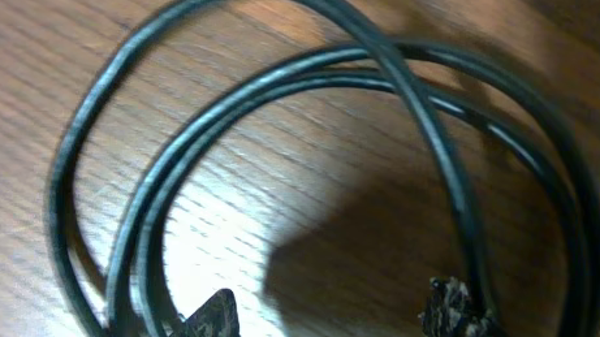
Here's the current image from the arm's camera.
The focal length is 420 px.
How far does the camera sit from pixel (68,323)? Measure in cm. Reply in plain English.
Approximately 11.9 cm.
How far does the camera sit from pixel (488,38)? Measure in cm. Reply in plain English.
Approximately 9.9 cm.
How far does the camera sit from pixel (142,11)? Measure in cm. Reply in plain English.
Approximately 11.2 cm.
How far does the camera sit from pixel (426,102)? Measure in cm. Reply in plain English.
Approximately 9.1 cm.
